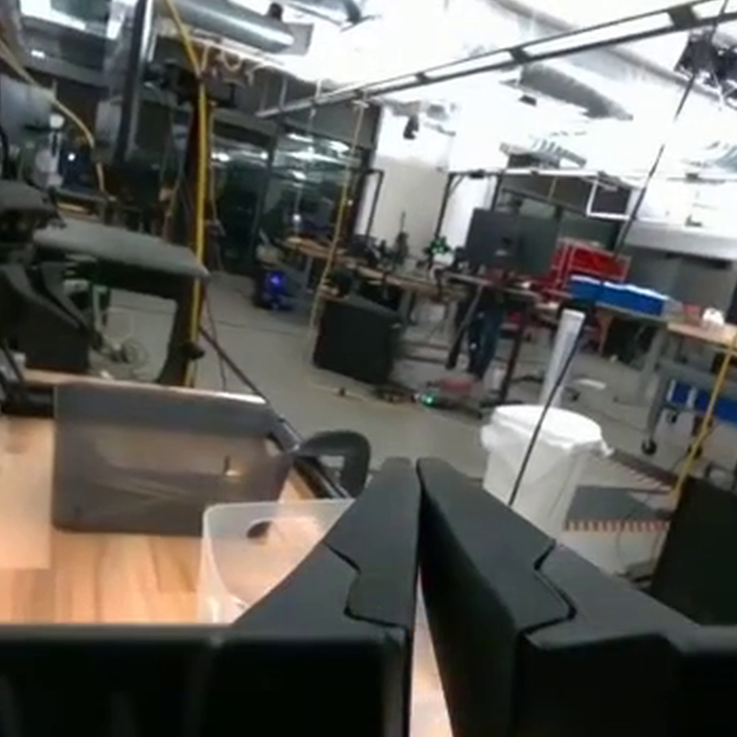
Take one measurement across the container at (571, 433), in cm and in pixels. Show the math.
Actual size ≈ 43.4 cm
Edges: (481, 430), (579, 481)
Size in pixels = √((579 - 481)² + (481 - 430)²) = 110 px
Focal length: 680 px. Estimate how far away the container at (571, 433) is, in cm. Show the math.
Depth = focal length × actual size / size in pixels = 680 × 43.4 / 110 = 268.3 cm
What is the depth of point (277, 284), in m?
5.67
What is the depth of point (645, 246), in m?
5.23
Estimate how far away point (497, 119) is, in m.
5.28
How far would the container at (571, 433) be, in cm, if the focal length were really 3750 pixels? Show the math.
Depth = focal length × actual size / size in pixels = 3750 × 43.4 / 110 = 1479.5 cm
